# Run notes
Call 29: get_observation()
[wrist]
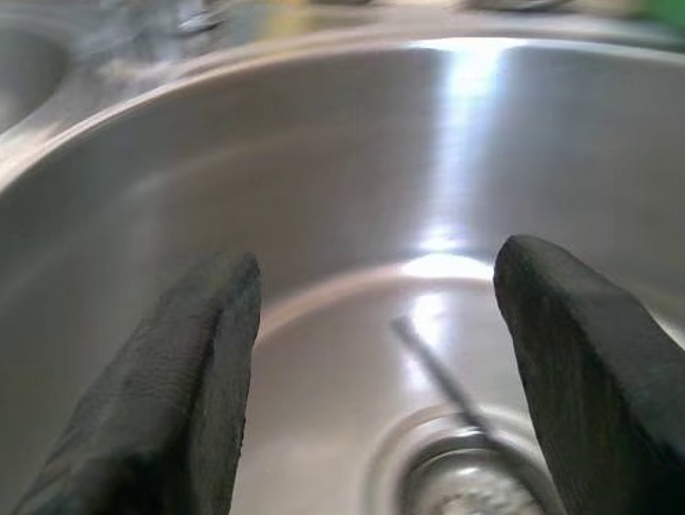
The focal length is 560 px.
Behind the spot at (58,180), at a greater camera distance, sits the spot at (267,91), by 8 centimetres.
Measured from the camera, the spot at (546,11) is 32 centimetres away.
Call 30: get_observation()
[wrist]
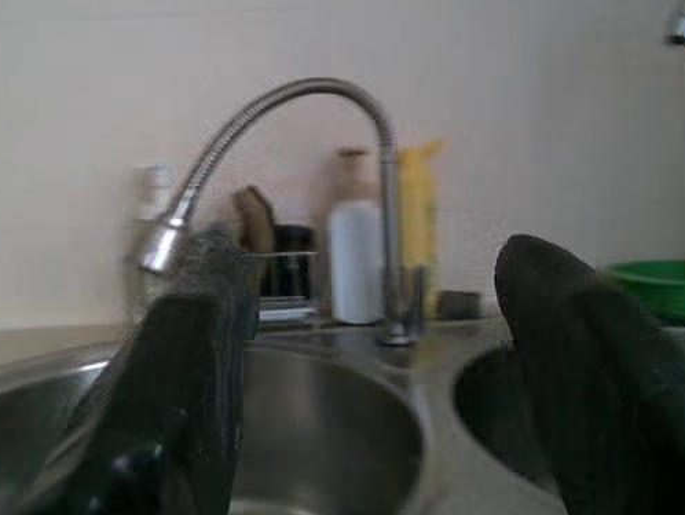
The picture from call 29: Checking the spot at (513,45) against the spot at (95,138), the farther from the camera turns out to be the spot at (513,45).
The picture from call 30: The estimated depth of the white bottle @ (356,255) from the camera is 59 centimetres.
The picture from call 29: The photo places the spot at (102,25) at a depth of 33 centimetres.
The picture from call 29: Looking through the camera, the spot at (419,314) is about 36 centimetres away.
